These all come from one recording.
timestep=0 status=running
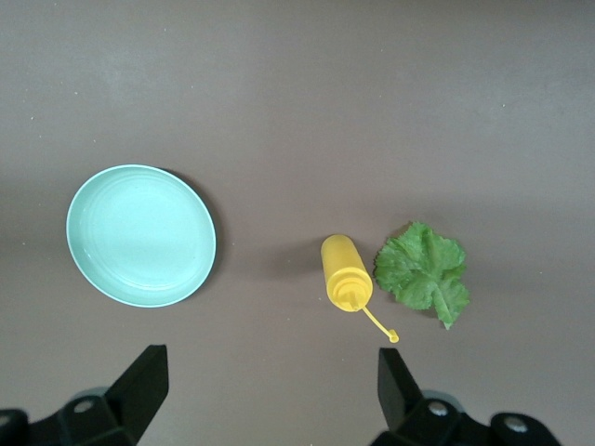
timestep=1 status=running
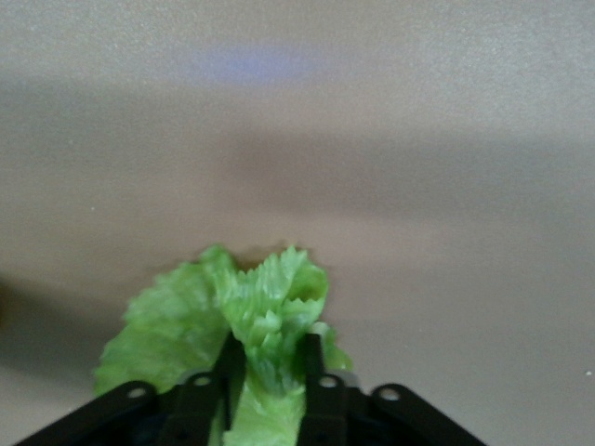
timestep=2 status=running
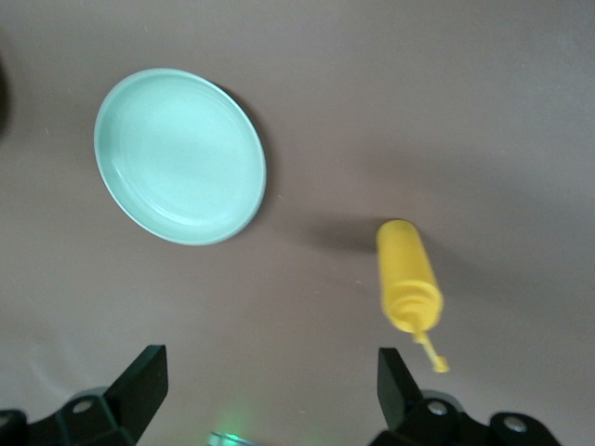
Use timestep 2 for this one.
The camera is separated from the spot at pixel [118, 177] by 42.9 cm.
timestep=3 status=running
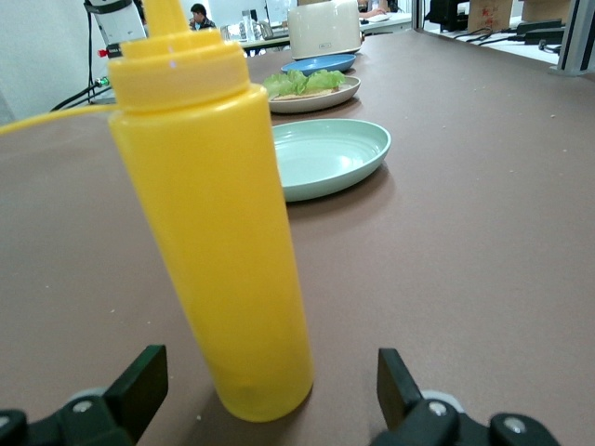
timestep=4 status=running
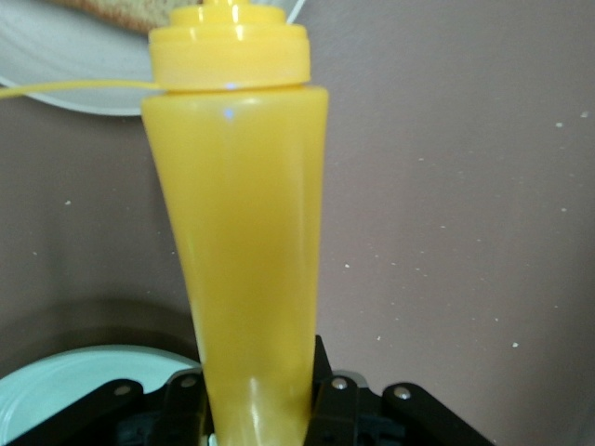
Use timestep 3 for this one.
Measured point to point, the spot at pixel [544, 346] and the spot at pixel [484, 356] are 2.9 cm apart.
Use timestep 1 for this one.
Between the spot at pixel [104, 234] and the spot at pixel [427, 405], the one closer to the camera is the spot at pixel [427, 405].
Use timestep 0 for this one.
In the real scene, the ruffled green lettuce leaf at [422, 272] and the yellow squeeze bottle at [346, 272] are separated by 18.3 cm, point to point.
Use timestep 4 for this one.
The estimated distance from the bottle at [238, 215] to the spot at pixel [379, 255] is 19.5 cm.
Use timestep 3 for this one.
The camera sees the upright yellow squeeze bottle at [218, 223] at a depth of 9.9 cm.
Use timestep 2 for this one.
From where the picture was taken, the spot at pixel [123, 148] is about 41.7 cm away.
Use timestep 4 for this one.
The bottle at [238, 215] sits 7.5 cm from the camera.
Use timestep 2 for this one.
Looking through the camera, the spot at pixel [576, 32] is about 32.0 cm away.
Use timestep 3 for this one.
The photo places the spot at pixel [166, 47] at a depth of 8.5 cm.
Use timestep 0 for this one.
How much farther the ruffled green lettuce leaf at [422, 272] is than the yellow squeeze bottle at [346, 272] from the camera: 13.3 cm.
